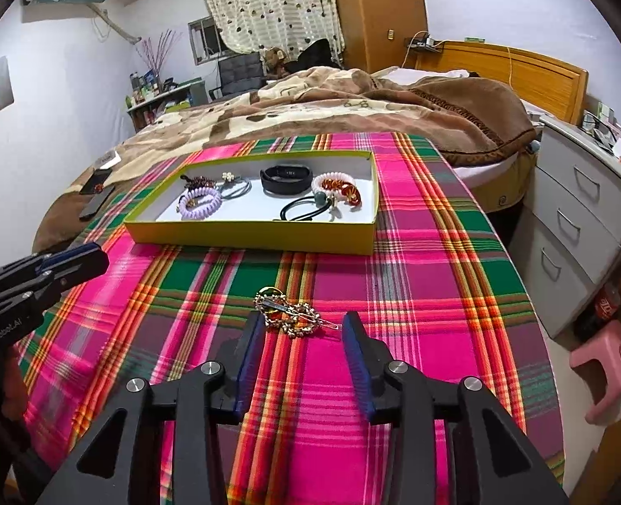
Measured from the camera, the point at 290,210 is 10.5 inches away.
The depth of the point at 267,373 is 5.7 inches.
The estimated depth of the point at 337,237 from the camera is 7.9 inches.
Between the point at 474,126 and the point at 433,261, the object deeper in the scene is the point at 474,126.
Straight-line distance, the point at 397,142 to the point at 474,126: 15.9 inches.
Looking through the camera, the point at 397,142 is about 15.8 inches away.
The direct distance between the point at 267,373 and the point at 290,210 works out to 6.7 inches.
